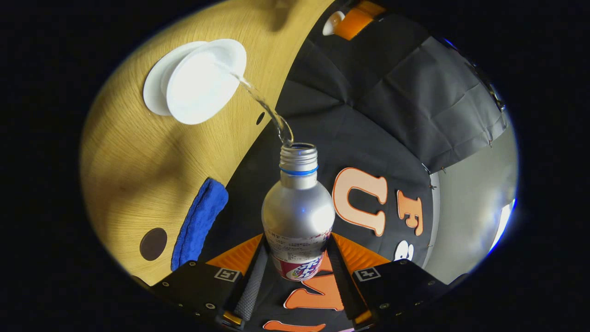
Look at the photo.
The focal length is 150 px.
Q1. Distance from camera to point (224, 229): does it exceed 180 mm? Reply YES or NO.
A1. YES

Q2. Distance from camera to point (279, 74): does it exceed 800 mm? Reply YES or NO.
A2. NO

Q3. Distance from camera to point (285, 236): does it exceed 190 mm? Reply YES or NO.
A3. NO

